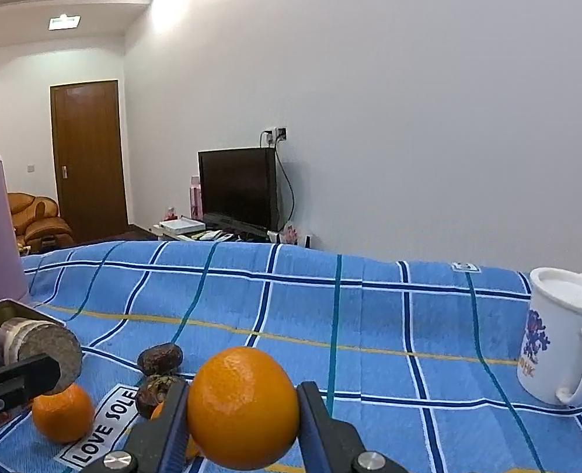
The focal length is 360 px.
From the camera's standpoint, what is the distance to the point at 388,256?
151.5cm

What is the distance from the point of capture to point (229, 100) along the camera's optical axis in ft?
7.37

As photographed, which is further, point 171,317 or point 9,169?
point 9,169

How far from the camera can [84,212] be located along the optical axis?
153.09 inches

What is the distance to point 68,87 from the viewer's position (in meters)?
3.51

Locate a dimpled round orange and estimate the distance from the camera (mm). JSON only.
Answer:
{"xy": [244, 409], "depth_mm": 91}

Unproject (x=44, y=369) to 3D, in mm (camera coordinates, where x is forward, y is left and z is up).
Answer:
(123, 109, -56)

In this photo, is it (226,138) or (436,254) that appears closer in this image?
(436,254)

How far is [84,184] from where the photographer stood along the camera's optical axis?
12.606 ft

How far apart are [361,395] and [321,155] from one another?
1.57 m

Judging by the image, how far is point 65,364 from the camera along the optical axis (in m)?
0.14

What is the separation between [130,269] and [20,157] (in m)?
4.19

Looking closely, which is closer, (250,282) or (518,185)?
(250,282)

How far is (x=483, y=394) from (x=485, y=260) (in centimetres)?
107.8

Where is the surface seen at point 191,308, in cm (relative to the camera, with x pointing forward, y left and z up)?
(37.5, 10.8, -7.8)

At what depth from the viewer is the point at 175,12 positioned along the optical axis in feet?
8.73

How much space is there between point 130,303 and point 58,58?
15.098 ft

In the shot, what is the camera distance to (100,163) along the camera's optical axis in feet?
12.92
